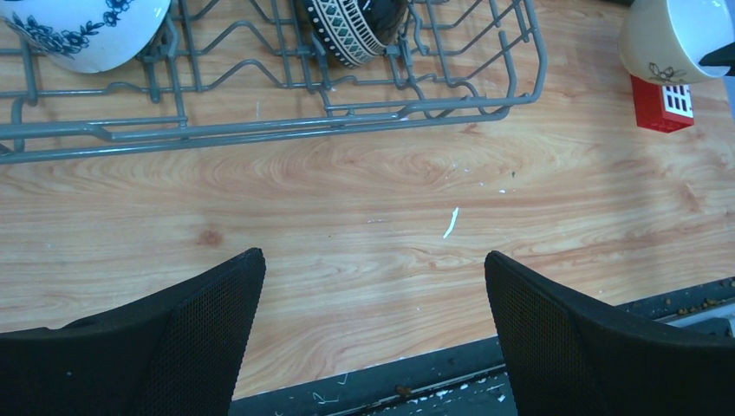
point [482, 335] depth (from camera): 344 mm
extra depth of point [669, 235] over point [648, 27]: 105 mm
point [612, 226] z distance from camera: 434 mm
farther from camera (point [147, 195] vs point [569, 178]): point [569, 178]
point [517, 214] depth estimate: 383 mm
point [569, 178]–point [147, 195] distance: 412 mm
